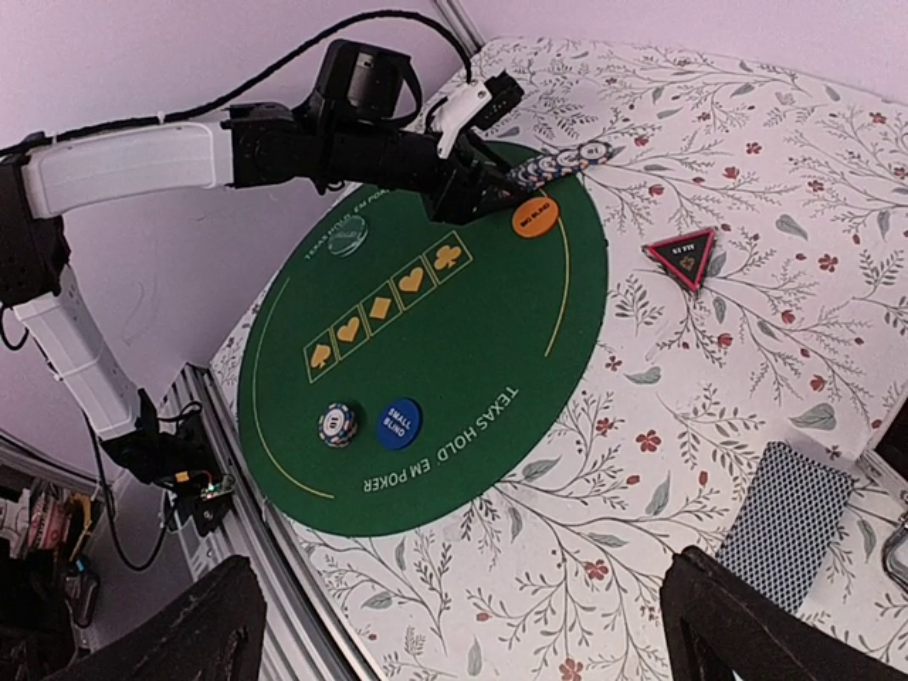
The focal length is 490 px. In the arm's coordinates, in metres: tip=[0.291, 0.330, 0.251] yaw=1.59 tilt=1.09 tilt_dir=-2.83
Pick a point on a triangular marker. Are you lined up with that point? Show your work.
Triangular marker: at (683, 256)
Spot straight below the gripper: (644, 590)
Gap right in the picture ≈ 0.082 m
Gap up in the picture ≈ 0.236 m
Picture right, in the arm's axes = (cos(yaw), sin(yaw)) = (cos(1.59), sin(1.59)) = (-0.019, 1.000)
Picture up, in the arm's axes = (-sin(yaw), cos(yaw)) = (-1.000, -0.019)
Move = gap right × picture right + gap up × picture up = 0.082 × (-0.019, 1.000) + 0.236 × (-1.000, -0.019) = (-0.238, 0.078) m
New position = tip + move = (0.291, 0.330) + (-0.238, 0.078) = (0.053, 0.408) m
Length of the move = √((-0.238)² + 0.078²) = 0.250 m
Lined up (within 0.02 m)? 0.250 ≥ 0.02, so no
